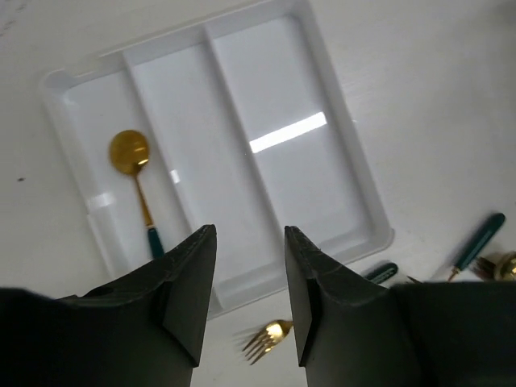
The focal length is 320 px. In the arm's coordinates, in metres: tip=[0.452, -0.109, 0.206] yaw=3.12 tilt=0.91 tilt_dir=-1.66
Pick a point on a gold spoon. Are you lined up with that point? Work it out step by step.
Gold spoon: pixel (127, 147)
Going straight down, the gripper lands at: (239, 217)
Offset right in the picture ≈ -0.112 m
Offset up in the picture ≈ 0.070 m
Picture right, in the arm's axes = (cos(yaw), sin(yaw)) = (cos(3.12), sin(3.12)) = (-1.000, 0.022)
Picture up, in the arm's axes = (-sin(yaw), cos(yaw)) = (-0.022, -1.000)
Move = offset right × picture right + offset up × picture up = -0.112 × (-1.000, 0.022) + 0.070 × (-0.022, -1.000) = (0.110, -0.072) m
New position = tip + move = (0.452, -0.109) + (0.110, -0.072) = (0.562, -0.181) m
Distance to move = √(0.110² + (-0.072)²) = 0.131 m
Lined up (within 0.02 m)? 0.131 ≥ 0.02, so no
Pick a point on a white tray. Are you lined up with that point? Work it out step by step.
White tray: pixel (219, 89)
Going straight down, the gripper lands at: (239, 217)
Offset right in the picture ≈ -0.021 m
Offset up in the picture ≈ 0.133 m
Picture right, in the arm's axes = (cos(yaw), sin(yaw)) = (cos(3.12), sin(3.12)) = (-1.000, 0.022)
Picture up, in the arm's axes = (-sin(yaw), cos(yaw)) = (-0.022, -1.000)
Move = offset right × picture right + offset up × picture up = -0.021 × (-1.000, 0.022) + 0.133 × (-0.022, -1.000) = (0.018, -0.133) m
New position = tip + move = (0.452, -0.109) + (0.018, -0.133) = (0.470, -0.242) m
Distance to move = √(0.018² + (-0.133)²) = 0.134 m
Lined up (within 0.02 m)? 0.134 ≥ 0.02, so no
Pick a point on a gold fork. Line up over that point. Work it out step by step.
Gold fork: pixel (271, 334)
Going straight down, the gripper lands at: (239, 217)
Offset right in the picture ≈ 0.034 m
Offset up in the picture ≈ -0.128 m
Picture right, in the arm's axes = (cos(yaw), sin(yaw)) = (cos(3.12), sin(3.12)) = (-1.000, 0.022)
Picture up, in the arm's axes = (-sin(yaw), cos(yaw)) = (-0.022, -1.000)
Move = offset right × picture right + offset up × picture up = 0.034 × (-1.000, 0.022) + (-0.128) × (-0.022, -1.000) = (-0.031, 0.129) m
New position = tip + move = (0.452, -0.109) + (-0.031, 0.129) = (0.421, 0.020) m
Distance to move = √((-0.031)² + 0.129²) = 0.133 m
Lined up before the move (within 0.02 m)? 0.133 ≥ 0.02, so no
